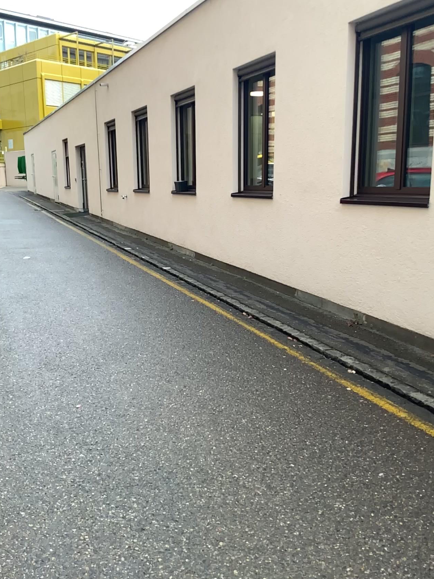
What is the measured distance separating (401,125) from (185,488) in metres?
3.54

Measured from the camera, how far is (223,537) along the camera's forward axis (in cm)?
237

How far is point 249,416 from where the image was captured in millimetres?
3553

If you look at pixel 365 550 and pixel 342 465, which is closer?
pixel 365 550

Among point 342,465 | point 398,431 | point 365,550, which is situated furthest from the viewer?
point 398,431

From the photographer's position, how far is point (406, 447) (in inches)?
127

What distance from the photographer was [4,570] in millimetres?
2142

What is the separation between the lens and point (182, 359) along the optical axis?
15.0 ft

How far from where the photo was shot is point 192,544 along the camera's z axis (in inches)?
91.0

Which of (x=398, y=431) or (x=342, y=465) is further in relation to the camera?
(x=398, y=431)

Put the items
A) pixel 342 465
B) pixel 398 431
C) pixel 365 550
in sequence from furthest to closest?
1. pixel 398 431
2. pixel 342 465
3. pixel 365 550

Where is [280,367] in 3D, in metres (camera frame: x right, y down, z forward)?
(0.52, 0.64, 4.50)

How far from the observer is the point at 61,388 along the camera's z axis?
3851mm

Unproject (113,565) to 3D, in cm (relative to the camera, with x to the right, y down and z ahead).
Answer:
(-41, 109, 219)

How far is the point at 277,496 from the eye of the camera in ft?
8.80

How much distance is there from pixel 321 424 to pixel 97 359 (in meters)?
1.91

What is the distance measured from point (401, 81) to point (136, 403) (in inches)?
136

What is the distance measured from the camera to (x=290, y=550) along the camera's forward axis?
2315 millimetres

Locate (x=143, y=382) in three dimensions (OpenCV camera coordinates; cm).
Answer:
(-54, 68, 402)

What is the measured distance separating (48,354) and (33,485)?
192cm

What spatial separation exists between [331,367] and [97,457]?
223 cm

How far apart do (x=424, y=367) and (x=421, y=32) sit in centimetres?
274
